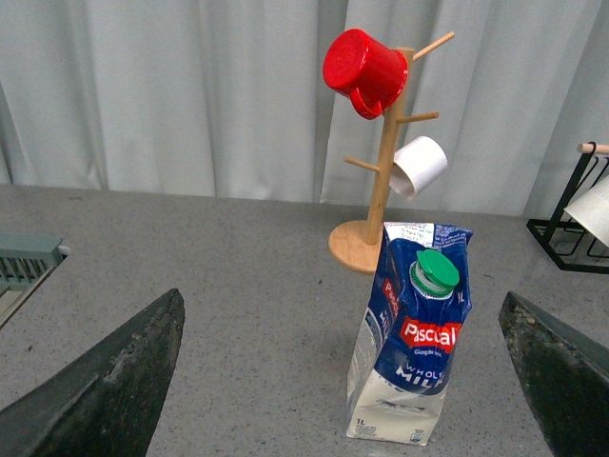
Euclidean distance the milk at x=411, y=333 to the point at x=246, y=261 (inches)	13.5
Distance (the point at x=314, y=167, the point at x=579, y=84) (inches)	17.2
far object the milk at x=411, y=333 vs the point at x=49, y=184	point at x=49, y=184
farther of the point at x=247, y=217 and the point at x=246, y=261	point at x=247, y=217
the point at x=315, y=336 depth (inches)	17.4
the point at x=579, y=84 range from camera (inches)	23.3
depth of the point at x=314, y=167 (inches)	26.6
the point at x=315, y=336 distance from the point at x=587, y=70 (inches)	22.8
